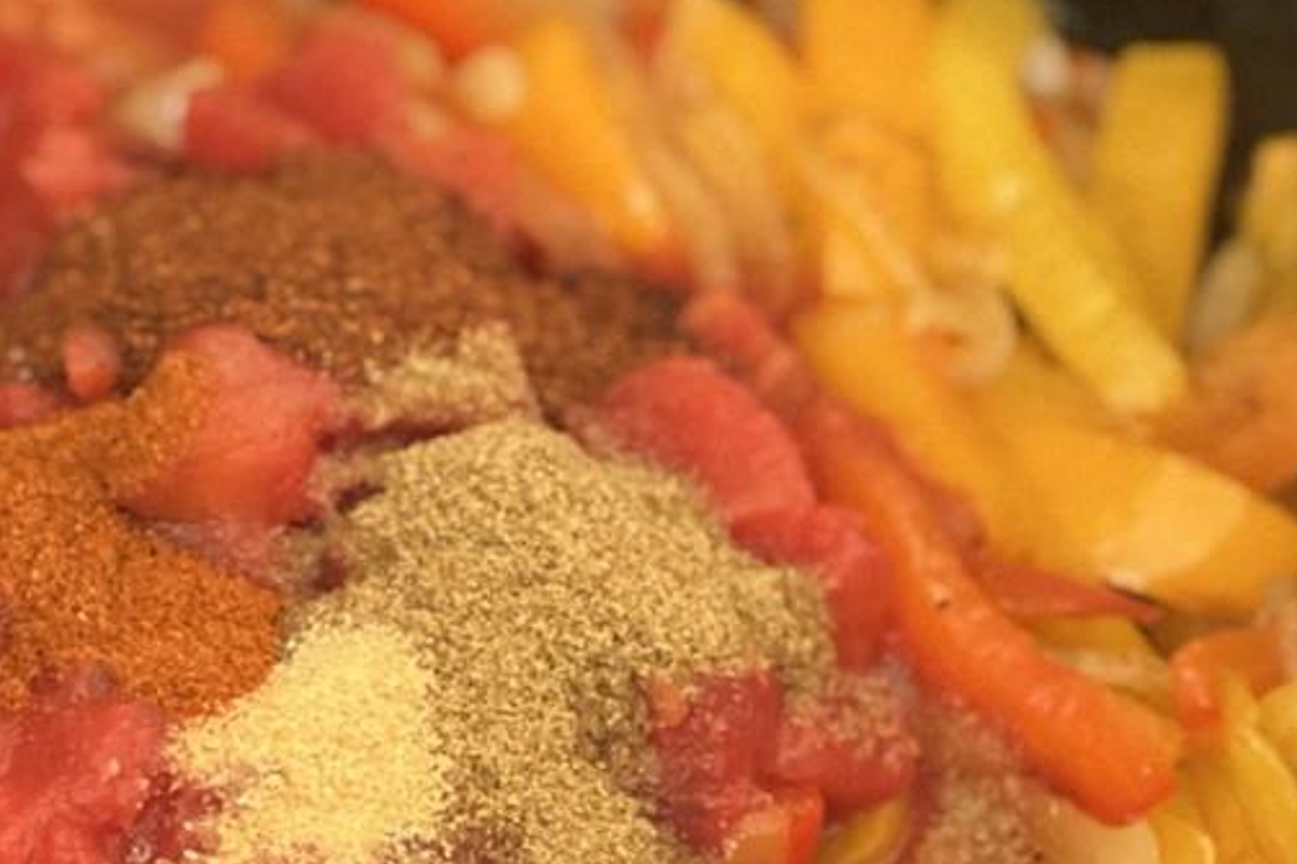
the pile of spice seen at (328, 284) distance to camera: 62 cm.
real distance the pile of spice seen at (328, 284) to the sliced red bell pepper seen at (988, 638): 7 cm.
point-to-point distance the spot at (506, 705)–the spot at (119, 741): 3 cm.
